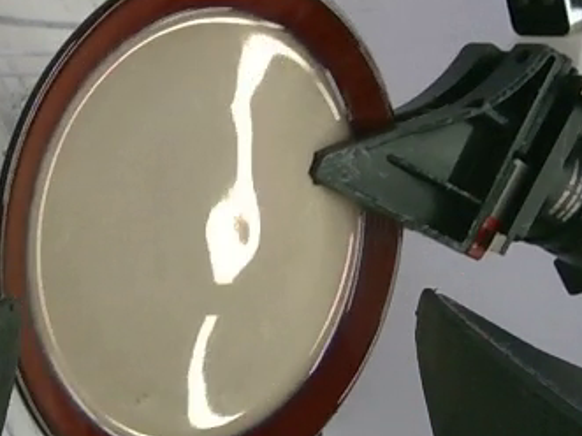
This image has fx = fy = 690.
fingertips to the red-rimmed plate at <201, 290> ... 0.119 m
